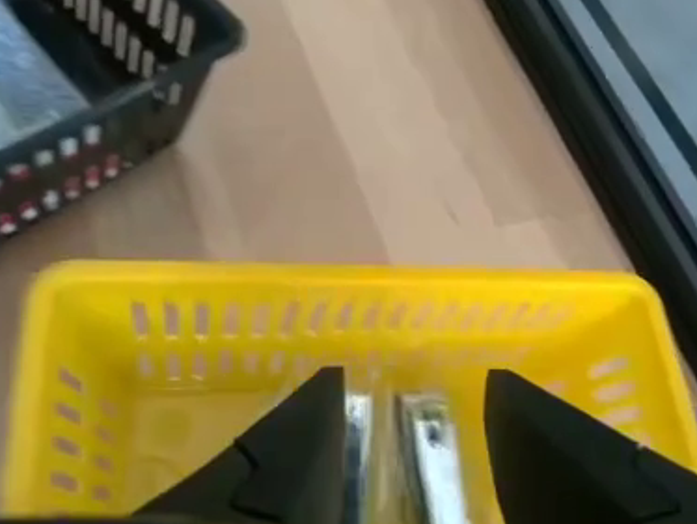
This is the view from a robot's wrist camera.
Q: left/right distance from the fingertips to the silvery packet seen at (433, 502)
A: right by 9 mm
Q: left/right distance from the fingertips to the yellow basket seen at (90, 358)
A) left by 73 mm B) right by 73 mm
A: A
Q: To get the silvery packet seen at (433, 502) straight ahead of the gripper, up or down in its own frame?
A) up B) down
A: B
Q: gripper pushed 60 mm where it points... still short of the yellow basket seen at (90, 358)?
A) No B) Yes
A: A
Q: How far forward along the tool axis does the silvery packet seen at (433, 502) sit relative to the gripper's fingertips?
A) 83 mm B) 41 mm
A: B
